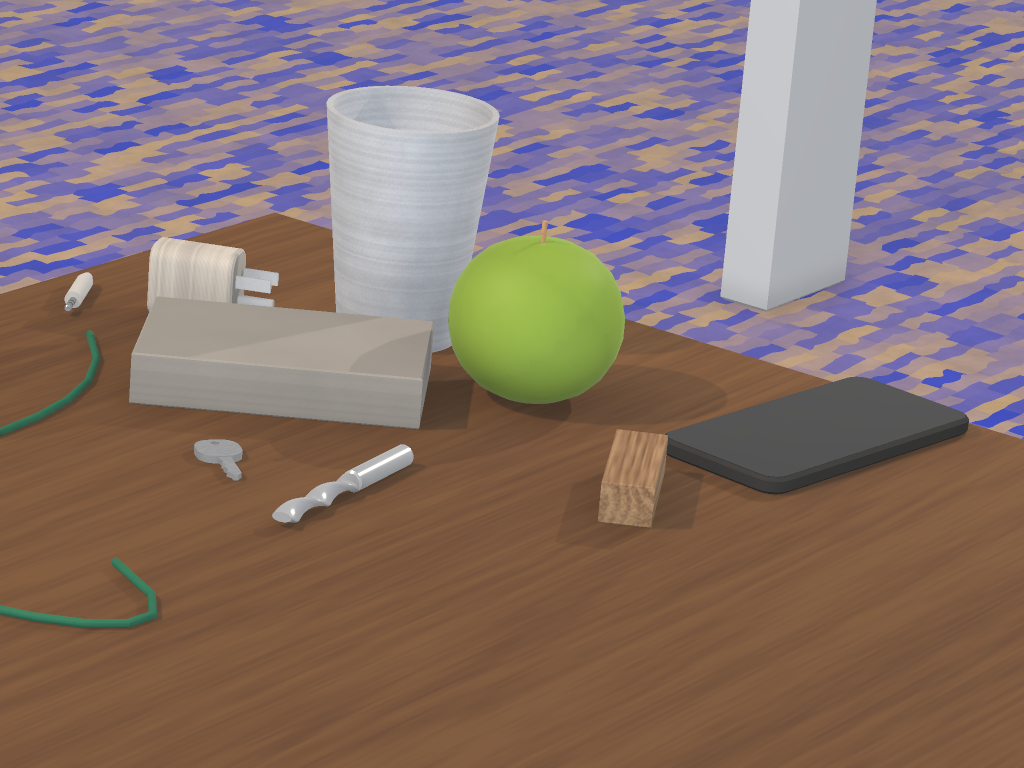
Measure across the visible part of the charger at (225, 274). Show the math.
Real size ~ 6.3 cm
Opposite edges: (149, 274), (278, 274)
Size in pixels = 278 - 149 = 129 px
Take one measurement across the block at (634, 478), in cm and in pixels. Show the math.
Real size ~ 2.5 cm
Opposite edges: (604, 475), (661, 482)
Size in pixels = sqrt((661 - 604)**2 + (482 - 475)**2) = 57 px
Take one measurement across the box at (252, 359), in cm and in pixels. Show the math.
Real size ~ 13.6 cm
Opposite edges: (134, 349), (428, 375)
Size in pixels = sqrt((428 - 134)**2 + (375 - 349)**2) = 295 px
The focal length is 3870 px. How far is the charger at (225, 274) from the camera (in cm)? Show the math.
Depth = focal length * real size / size in pixels = 3870 * 6.3 / 129 = 189.0 cm
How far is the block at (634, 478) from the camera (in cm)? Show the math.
Depth = focal length * real size / size in pixels = 3870 * 2.5 / 57 = 169.7 cm
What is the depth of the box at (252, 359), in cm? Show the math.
Depth = focal length * real size / size in pixels = 3870 * 13.6 / 295 = 178.4 cm
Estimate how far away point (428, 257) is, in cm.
185.5
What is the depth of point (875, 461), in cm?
178.1
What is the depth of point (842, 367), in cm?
442.4
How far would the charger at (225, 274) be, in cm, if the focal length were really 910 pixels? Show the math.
Depth = focal length * real size / size in pixels = 910 * 6.3 / 129 = 44.4 cm
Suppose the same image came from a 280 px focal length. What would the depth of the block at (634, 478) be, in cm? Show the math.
Depth = focal length * real size / size in pixels = 280 * 2.5 / 57 = 12.3 cm
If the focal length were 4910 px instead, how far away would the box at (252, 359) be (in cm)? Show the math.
Depth = focal length * real size / size in pixels = 4910 * 13.6 / 295 = 226.4 cm
